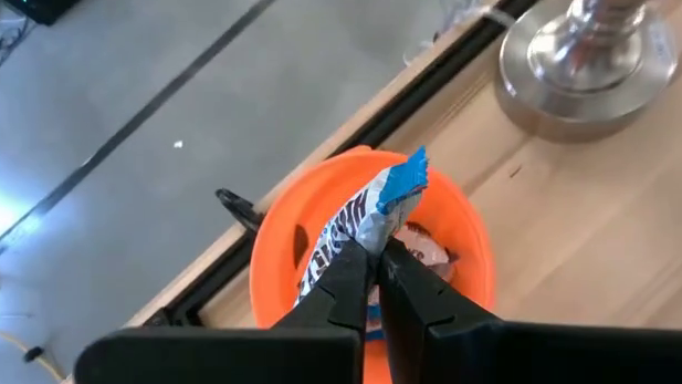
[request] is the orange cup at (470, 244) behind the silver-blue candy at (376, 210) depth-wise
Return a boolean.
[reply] True
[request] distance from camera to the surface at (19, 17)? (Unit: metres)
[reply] 2.313 metres
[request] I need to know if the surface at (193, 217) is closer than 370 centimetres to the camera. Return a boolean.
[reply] True
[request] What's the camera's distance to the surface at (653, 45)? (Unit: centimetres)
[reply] 28.2 centimetres
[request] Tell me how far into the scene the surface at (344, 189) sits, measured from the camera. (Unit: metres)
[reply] 0.263 metres
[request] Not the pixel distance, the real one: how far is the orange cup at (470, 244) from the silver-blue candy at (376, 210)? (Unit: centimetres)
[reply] 12.7 centimetres
